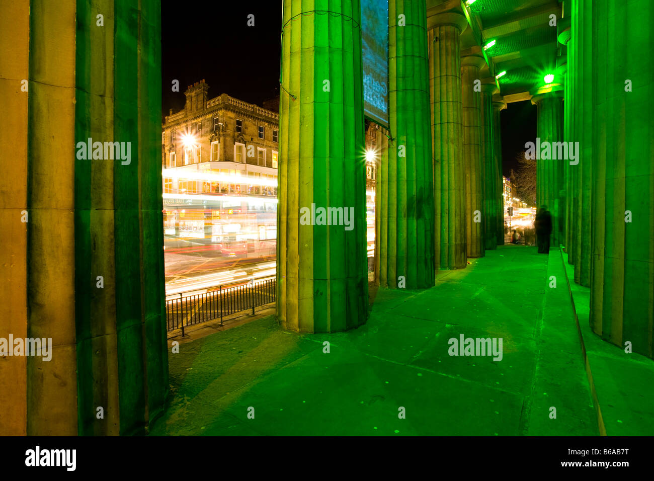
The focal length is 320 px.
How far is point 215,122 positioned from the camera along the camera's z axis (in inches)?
1526

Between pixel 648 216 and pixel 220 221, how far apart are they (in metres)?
26.8

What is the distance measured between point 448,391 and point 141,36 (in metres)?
5.73

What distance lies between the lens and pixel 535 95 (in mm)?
24609

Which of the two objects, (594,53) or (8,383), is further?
(594,53)

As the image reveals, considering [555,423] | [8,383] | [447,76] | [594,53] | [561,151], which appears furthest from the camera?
[561,151]

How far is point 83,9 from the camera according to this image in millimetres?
3123

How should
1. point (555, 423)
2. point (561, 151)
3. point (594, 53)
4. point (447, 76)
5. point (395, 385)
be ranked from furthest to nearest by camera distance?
point (561, 151) → point (447, 76) → point (594, 53) → point (395, 385) → point (555, 423)

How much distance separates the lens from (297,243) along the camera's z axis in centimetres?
679

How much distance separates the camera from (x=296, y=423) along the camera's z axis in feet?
11.8

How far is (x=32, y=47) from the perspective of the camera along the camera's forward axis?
290cm

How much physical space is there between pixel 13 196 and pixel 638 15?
26.3 ft

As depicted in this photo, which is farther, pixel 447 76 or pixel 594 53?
pixel 447 76

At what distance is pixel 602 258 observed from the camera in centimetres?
527

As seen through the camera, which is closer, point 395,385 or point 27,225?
point 27,225

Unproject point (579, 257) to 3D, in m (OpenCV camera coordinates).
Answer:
(7.13, 0.49, 9.12)

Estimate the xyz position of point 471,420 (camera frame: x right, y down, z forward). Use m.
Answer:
(1.60, 1.99, 3.57)

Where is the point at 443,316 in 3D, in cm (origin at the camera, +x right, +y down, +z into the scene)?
(271, 175, 748)

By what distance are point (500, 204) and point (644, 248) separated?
69.3ft

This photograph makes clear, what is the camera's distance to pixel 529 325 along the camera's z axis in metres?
6.74

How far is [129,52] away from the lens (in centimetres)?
358

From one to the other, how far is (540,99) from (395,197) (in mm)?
21351
